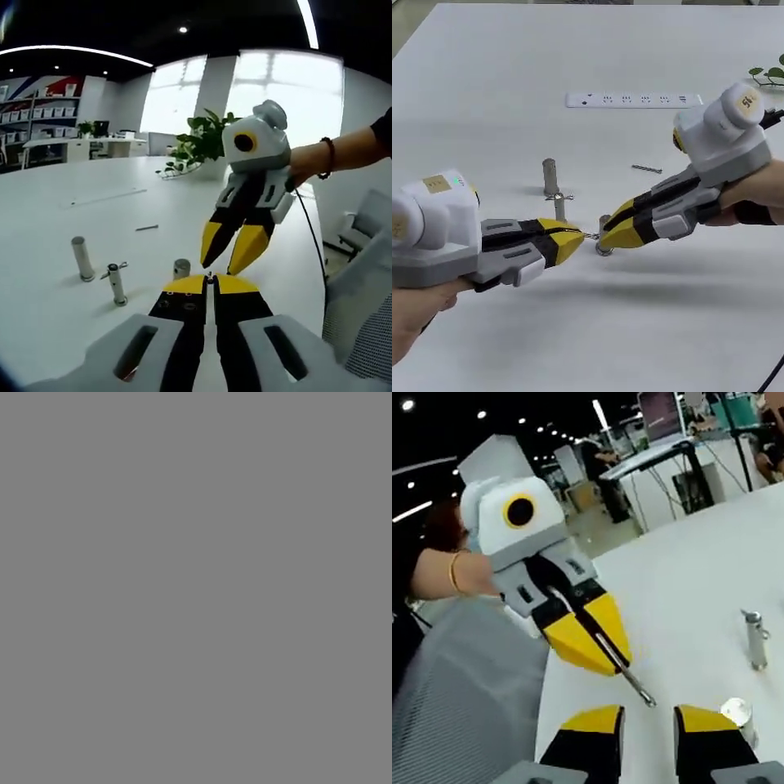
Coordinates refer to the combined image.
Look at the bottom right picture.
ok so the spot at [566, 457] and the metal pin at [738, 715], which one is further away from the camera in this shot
the spot at [566, 457]
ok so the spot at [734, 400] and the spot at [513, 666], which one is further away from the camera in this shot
the spot at [734, 400]
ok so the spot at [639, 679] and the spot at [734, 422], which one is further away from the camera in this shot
the spot at [734, 422]
